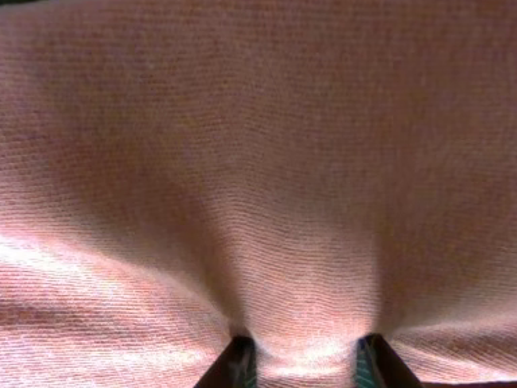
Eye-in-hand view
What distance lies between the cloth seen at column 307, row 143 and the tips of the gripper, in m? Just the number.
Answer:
0.05
